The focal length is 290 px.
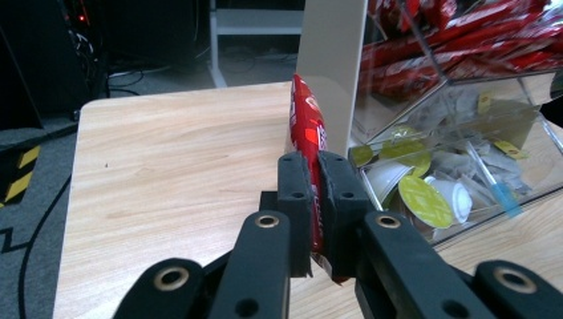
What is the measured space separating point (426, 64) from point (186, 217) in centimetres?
26.0

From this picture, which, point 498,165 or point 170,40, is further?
point 170,40

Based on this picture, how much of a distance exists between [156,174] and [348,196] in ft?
1.021

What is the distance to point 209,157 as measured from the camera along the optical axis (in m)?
0.376

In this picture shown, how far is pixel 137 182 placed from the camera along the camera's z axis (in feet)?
1.087

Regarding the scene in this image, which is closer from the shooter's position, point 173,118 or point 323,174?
point 323,174

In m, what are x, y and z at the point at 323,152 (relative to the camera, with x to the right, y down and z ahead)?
(0.017, -0.003, 0.121)

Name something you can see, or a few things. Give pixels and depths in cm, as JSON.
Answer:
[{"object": "sachet", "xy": [306, 125], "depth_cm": 13.9}]

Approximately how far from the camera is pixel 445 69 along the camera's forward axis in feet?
0.492

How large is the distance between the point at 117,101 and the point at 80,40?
4.354 ft

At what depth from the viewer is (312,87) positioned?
24.6 cm

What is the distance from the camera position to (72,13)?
146.7 centimetres

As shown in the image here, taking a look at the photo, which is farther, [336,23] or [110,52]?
[110,52]

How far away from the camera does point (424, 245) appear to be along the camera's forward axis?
0.063 meters

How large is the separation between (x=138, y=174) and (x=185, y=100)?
17.1 cm

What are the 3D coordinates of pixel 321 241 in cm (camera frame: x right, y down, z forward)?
(1.3, 2.6, 9.1)

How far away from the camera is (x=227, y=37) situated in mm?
2118

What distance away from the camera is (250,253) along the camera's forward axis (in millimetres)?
61
